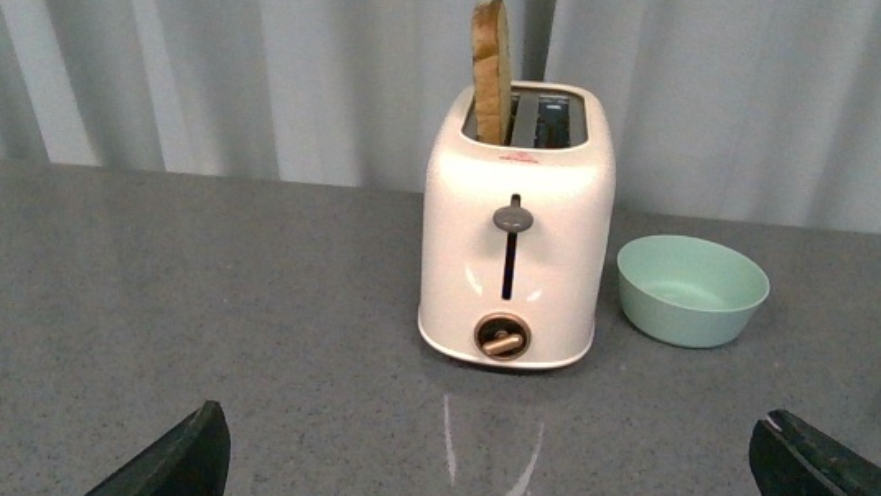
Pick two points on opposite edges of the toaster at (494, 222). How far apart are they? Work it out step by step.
Physical size ~ 12.1 cm
Opposite edges: (423, 215), (607, 234)
Size in pixels = sqrt((607 - 423)**2 + (234 - 215)**2) = 185 px
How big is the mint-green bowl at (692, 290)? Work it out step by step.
Physical size ~ 11.5 cm
Opposite edges: (619, 291), (768, 291)
Size in pixels = 768 - 619 = 149 px
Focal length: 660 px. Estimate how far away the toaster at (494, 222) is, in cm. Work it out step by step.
Distance from the camera = focal length * physical size / size in pixels = 660 * 12.1 / 185 = 43.2 cm
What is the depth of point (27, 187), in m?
0.786
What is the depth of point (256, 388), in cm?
47.2
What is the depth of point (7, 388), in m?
0.471
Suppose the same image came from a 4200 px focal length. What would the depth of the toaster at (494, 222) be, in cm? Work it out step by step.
Distance from the camera = focal length * physical size / size in pixels = 4200 * 12.1 / 185 = 274.7 cm
